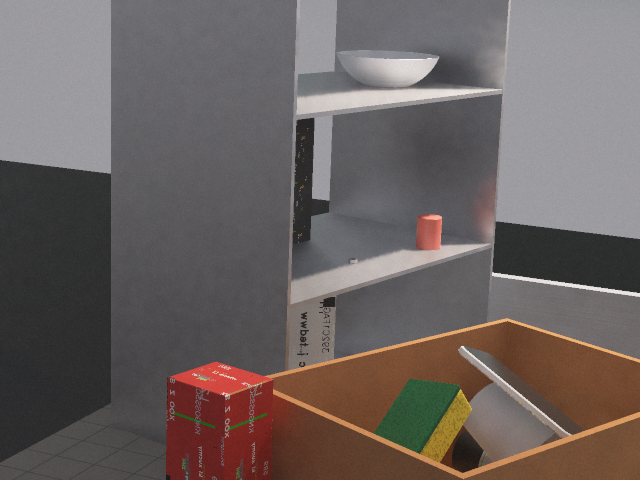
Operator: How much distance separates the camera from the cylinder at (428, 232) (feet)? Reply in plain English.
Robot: The distance between the lens and the cylinder at (428, 232) is 5.5 ft.
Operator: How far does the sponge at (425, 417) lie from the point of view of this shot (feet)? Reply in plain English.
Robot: The sponge at (425, 417) has a depth from the camera of 3.9 ft.
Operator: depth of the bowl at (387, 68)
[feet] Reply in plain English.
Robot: The camera sees the bowl at (387, 68) at a depth of 5.4 ft.
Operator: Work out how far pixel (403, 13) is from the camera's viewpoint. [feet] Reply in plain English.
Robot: In this image, the depth of pixel (403, 13) is roughly 5.8 ft.
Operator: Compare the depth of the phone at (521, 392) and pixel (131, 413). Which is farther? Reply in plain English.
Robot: Between the phone at (521, 392) and pixel (131, 413), the greater distance from the camera belongs to pixel (131, 413).
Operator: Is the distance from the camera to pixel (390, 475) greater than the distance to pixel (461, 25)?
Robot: no
